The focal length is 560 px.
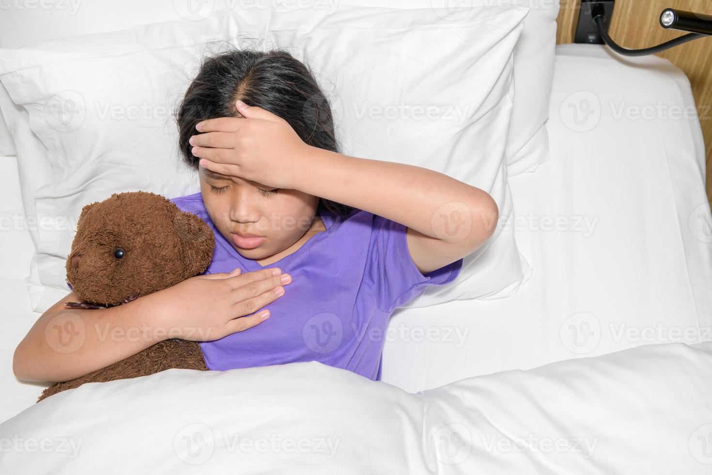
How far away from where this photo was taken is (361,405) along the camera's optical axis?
744 millimetres

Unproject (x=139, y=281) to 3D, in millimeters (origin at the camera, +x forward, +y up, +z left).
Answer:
(827, -66, 320)

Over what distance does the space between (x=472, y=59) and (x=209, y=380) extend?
707 millimetres

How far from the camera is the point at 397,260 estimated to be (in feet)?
3.07

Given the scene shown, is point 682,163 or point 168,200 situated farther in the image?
point 682,163

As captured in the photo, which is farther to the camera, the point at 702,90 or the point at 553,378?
the point at 702,90

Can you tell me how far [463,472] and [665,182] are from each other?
78 cm

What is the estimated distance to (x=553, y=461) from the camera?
0.72m

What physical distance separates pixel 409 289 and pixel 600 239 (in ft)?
1.46

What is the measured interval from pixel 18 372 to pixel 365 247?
0.59 meters

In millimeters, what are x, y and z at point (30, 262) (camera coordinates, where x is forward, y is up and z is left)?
(1124, -50, 654)

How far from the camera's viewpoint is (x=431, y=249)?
885mm

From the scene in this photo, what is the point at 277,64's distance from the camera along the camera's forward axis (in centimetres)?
94

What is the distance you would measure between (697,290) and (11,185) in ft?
4.64

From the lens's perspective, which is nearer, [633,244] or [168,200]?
[168,200]

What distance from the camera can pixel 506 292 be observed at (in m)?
1.11

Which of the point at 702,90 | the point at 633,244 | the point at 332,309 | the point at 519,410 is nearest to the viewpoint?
the point at 519,410

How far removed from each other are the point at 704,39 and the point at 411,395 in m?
1.06

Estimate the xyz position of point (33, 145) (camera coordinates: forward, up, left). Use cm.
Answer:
(112, 18, 65)

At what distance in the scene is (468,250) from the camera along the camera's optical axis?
0.87 meters

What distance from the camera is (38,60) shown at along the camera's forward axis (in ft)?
3.35

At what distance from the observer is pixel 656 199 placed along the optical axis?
114cm

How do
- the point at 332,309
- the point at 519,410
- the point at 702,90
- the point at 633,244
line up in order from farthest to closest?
the point at 702,90, the point at 633,244, the point at 332,309, the point at 519,410
